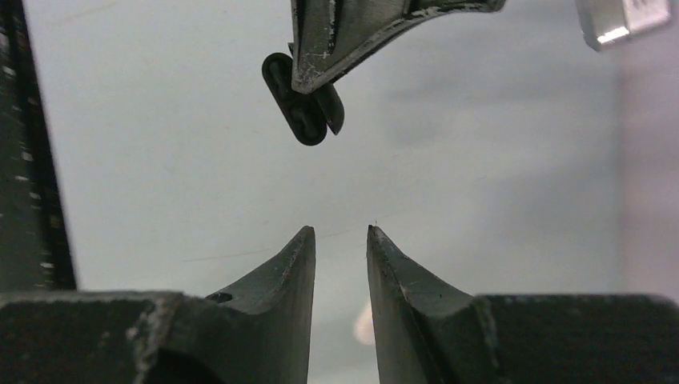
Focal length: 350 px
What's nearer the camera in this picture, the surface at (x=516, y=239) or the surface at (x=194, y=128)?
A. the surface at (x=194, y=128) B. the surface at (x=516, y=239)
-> A
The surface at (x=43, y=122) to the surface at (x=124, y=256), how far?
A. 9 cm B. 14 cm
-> B
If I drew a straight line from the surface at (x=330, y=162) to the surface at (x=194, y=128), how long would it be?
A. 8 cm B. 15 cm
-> B
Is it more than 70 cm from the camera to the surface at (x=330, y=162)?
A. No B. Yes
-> A
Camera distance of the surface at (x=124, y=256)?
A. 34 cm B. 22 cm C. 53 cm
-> A
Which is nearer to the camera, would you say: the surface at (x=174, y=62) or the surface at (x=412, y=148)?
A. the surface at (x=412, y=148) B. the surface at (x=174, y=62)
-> B
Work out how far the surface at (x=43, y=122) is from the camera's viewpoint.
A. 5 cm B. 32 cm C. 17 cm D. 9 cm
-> B
